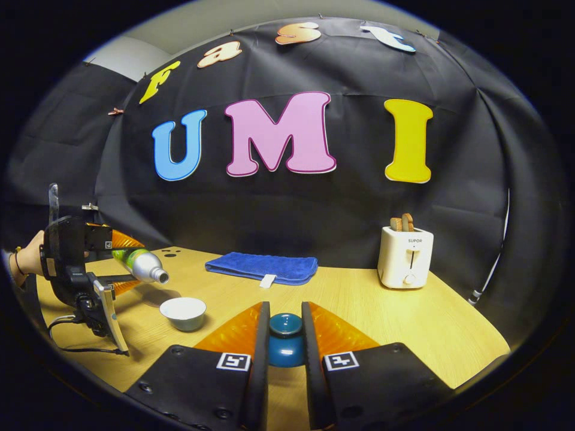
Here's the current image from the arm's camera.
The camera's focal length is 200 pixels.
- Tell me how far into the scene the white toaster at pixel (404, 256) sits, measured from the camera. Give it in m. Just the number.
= 0.379
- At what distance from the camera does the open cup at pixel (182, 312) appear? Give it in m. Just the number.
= 0.262
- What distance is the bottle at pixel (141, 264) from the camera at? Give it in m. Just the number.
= 0.254
